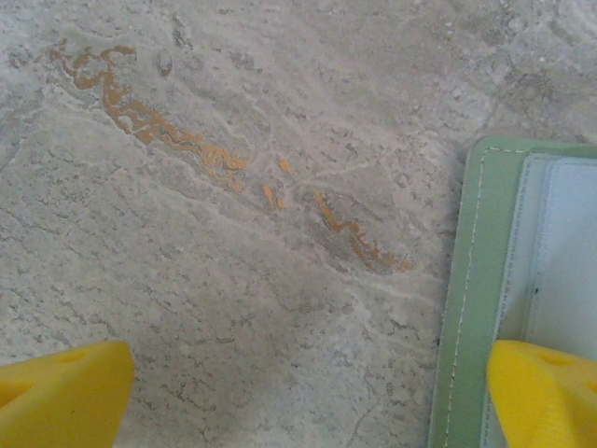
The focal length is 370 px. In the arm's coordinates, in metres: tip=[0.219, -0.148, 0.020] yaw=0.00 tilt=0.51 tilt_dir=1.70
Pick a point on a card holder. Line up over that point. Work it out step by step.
Card holder: at (471, 309)
Spot straight below the gripper: (310, 352)
Gap right in the image ≈ 0.042 m
Gap up in the image ≈ 0.013 m
Image right, in the arm's axes = (cos(yaw), sin(yaw)) = (cos(0.00), sin(0.00)) = (1.000, 0.000)
Image up, in the arm's axes = (-sin(yaw), cos(yaw)) = (0.000, 1.000)
Move = gap right × image right + gap up × image up = 0.042 × (1.000, 0.000) + 0.013 × (0.000, 1.000) = (0.042, 0.013) m
Goal = tip + move = (0.219, -0.148) + (0.042, 0.013) = (0.261, -0.135) m
Distance to move = √(0.042² + 0.013²) = 0.044 m
Lined up before moving (within 0.02 m)? 0.044 ≥ 0.02, so no
